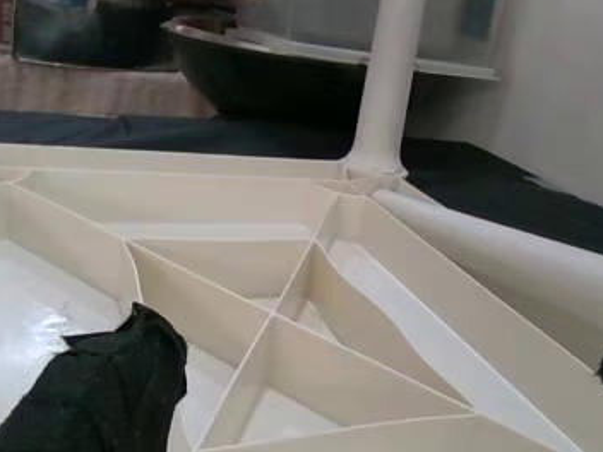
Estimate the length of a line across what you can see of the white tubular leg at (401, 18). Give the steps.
True size ~ 3.4 cm
Edges: (377, 15), (421, 22)
Apparent size = sqrt((421 - 377)**2 + (22 - 15)**2) = 45 px
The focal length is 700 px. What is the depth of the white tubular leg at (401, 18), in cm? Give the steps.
Depth = focal length * true size / apparent size = 700 * 3.4 / 45 = 52.9 cm
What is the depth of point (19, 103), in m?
1.014
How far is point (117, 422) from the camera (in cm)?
7.9
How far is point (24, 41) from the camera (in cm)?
99.1
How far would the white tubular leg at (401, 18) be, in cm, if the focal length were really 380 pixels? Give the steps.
Depth = focal length * true size / apparent size = 380 * 3.4 / 45 = 28.7 cm
